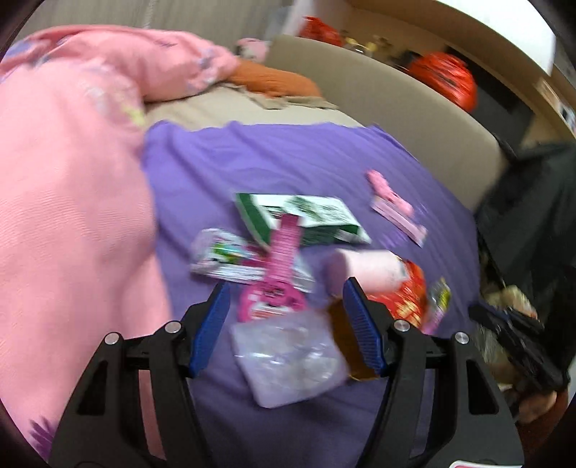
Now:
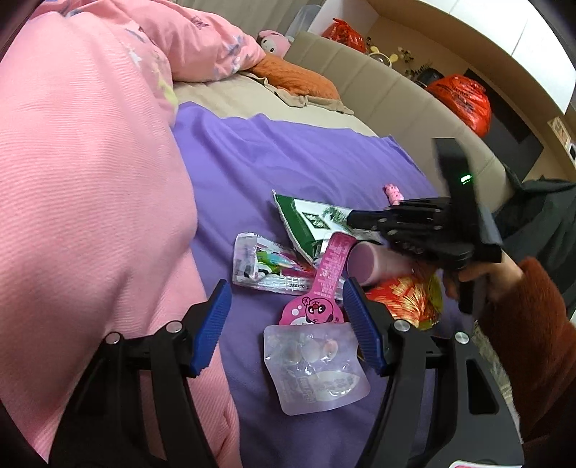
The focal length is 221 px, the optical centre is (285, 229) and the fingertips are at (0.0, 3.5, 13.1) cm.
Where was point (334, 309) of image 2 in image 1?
[293, 291]
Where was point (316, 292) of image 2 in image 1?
[273, 276]
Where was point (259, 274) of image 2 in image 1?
[212, 262]
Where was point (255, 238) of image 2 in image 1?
[213, 232]
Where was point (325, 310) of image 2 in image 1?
[284, 293]
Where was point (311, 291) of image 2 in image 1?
[267, 276]
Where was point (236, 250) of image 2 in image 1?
[195, 244]
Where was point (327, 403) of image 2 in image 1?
[306, 391]
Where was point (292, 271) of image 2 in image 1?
[251, 261]
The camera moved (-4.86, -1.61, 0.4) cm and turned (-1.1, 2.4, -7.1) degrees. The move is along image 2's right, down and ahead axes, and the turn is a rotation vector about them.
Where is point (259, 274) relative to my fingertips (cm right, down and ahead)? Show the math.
In image 1: (212, 262)
Lens distortion: small
Corrected for the turn = (212, 262) rotated by (1.1, -2.4, 7.1) degrees = (198, 248)
Disparity in x = 198 - 259 = -61 px
Pixels from centre = 198 - 285 = -87 px
Depth = (focal length × move right - pixels from centre × move ahead) / disparity = (221 × (-4.86) - (-87) × 0.4) / (-61) = (-1074.06 - (-34.8)) / (-61) = -1039.26 / (-61) = 17.0 cm
Right of the camera = (x - centre x) × depth / focal length = (259 - 285) × 17.0 / 221 = -2.0 cm
Down from the camera = (y - centre y) × depth / focal length = (274 - 229) × 17.0 / 221 = 3.5 cm
Offset = (right, down, depth) - fingertips = (-2.0, 3.5, 17.0) - (0.0, 3.5, 13.1) = (-2.0, 0.0, 3.9) cm
Between the fingers? no
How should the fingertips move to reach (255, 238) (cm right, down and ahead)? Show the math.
In image 1: (213, 232)
Lens distortion: small
Corrected for the turn = (213, 232) rotated by (1.1, -2.4, 7.1) degrees = (203, 218)
Disparity in x = 203 - 255 = -52 px
Pixels from centre = 203 - 285 = -82 px
Depth = (focal length × move right - pixels from centre × move ahead) / disparity = (221 × (-4.86) - (-82) × 0.4) / (-52) = (-1074.06 - (-32.8)) / (-52) = -1041.26 / (-52) = 20.0 cm
Right of the camera = (x - centre x) × depth / focal length = (255 - 285) × 20.0 / 221 = -2.7 cm
Down from the camera = (y - centre y) × depth / focal length = (238 - 229) × 20.0 / 221 = 0.8 cm
Offset = (right, down, depth) - fingertips = (-2.7, 0.8, 20.0) - (0.0, 3.5, 13.1) = (-2.7, -2.7, 6.9) cm
Between the fingers? no
